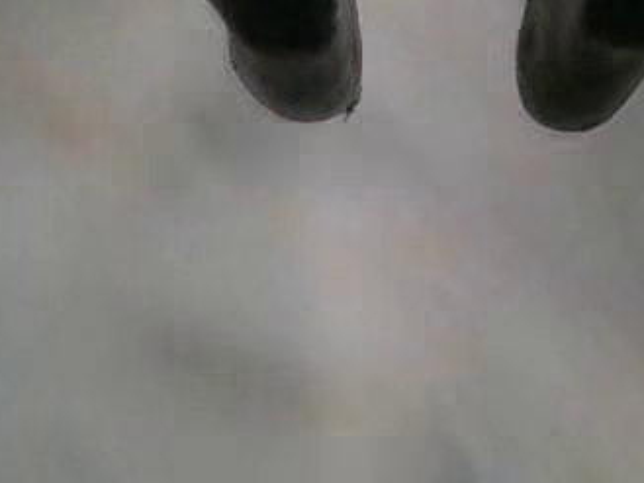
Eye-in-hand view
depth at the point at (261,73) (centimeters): 8.3
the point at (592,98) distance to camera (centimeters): 8.7
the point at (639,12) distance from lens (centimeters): 6.5
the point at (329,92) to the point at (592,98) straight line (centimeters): 3.0
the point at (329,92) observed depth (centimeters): 8.9
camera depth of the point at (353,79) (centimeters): 9.1
